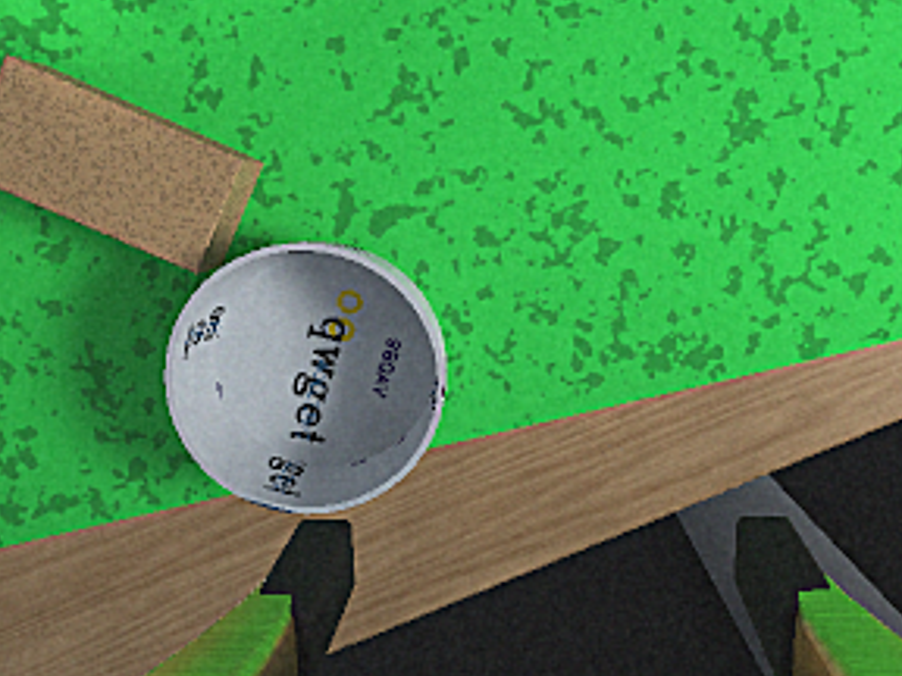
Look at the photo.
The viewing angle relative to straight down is 10°.
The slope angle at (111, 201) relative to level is 0°.
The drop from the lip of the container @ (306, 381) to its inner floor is 42 millimeters.
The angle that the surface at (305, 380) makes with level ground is 0°.
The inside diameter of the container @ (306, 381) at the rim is 99 millimeters.
